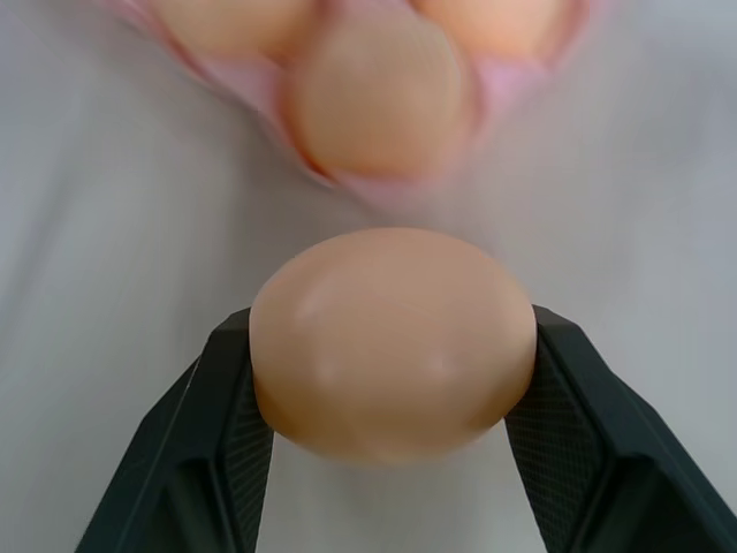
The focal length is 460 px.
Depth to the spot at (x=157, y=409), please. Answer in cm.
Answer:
6.4 cm
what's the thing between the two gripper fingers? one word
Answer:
Egg
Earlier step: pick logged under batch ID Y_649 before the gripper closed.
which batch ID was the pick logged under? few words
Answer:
Batch ID Y_649
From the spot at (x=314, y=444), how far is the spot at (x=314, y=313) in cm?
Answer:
2.0 cm
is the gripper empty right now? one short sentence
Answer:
No, it's holding something.
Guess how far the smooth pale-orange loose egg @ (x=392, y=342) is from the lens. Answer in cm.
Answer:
6.7 cm
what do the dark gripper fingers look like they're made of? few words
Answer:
Black plastic or rubber
